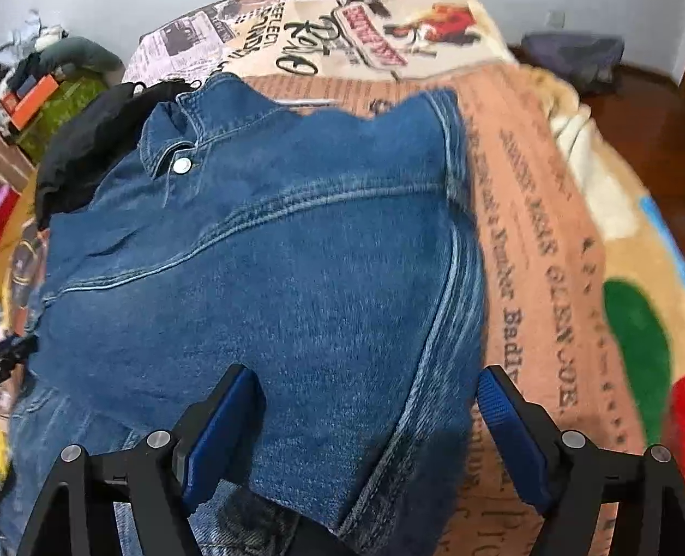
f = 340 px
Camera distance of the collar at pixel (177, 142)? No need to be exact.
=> 11 inches.
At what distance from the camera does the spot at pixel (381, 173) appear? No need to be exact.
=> 5 inches.
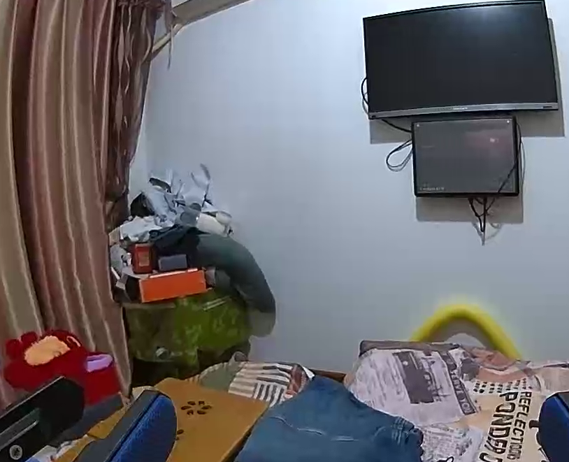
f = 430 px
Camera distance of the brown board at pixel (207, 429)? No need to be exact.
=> 36 inches.
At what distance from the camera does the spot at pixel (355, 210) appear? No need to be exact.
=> 69 inches.
